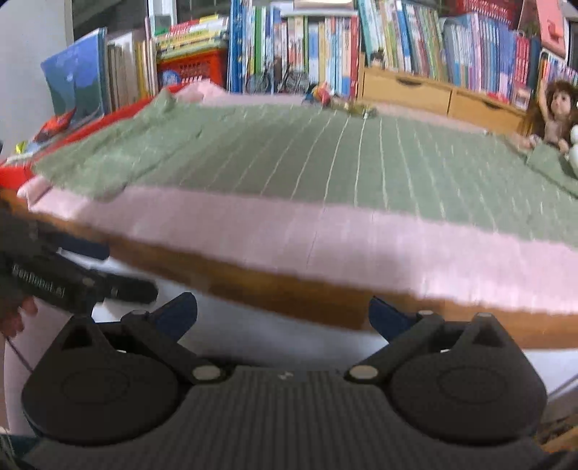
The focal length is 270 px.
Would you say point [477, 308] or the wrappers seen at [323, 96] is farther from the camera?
Of point [477, 308] and the wrappers seen at [323, 96], the camera is farther from the wrappers seen at [323, 96].

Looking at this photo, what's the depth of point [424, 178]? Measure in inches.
Point [424, 178] has a depth from the camera of 10.7 inches.

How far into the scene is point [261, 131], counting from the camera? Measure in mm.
The estimated depth of point [261, 131] from the camera is 383 millimetres.

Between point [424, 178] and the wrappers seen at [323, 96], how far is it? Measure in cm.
Going straight from the wrappers seen at [323, 96] to point [424, 178] covers 30.6 centimetres.

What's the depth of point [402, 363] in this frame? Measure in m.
The camera is separated from point [402, 363] by 0.060 metres.

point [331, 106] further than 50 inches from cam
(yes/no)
no

